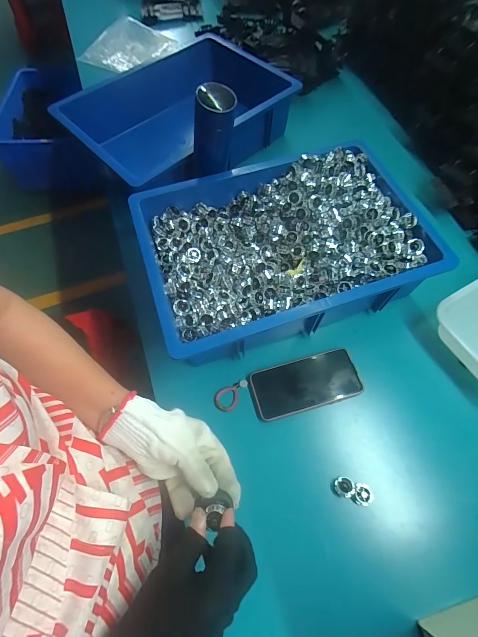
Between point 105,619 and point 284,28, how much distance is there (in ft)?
5.290

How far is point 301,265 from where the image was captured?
1.905 ft

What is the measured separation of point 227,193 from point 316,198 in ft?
0.559

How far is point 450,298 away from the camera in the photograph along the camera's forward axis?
0.545 meters

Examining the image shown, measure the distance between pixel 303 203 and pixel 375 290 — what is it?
0.689ft

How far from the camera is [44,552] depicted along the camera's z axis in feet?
0.775

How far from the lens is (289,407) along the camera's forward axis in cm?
49.4

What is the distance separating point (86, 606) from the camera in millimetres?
233

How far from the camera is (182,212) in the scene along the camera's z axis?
59.5 cm

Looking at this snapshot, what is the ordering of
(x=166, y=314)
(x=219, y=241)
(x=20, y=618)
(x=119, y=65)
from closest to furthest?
(x=20, y=618) < (x=166, y=314) < (x=219, y=241) < (x=119, y=65)

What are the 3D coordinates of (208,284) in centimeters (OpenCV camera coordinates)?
(-4.8, -5.3, 49.4)

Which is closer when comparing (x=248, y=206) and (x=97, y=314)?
(x=248, y=206)

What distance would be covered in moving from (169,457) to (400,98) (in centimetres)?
118.0

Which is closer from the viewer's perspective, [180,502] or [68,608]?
[68,608]

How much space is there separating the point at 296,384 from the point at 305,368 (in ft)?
0.104

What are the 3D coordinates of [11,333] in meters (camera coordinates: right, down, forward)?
(-0.230, 0.015, 0.322)

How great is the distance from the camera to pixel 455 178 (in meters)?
0.702

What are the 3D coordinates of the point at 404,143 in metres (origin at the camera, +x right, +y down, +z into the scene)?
(0.445, -0.471, 0.858)

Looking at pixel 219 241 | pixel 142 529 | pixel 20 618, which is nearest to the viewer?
pixel 20 618

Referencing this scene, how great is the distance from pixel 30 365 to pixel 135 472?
0.512 ft

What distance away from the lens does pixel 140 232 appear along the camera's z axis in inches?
21.30

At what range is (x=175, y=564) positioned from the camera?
11.22 inches

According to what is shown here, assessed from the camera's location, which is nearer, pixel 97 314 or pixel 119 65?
pixel 97 314
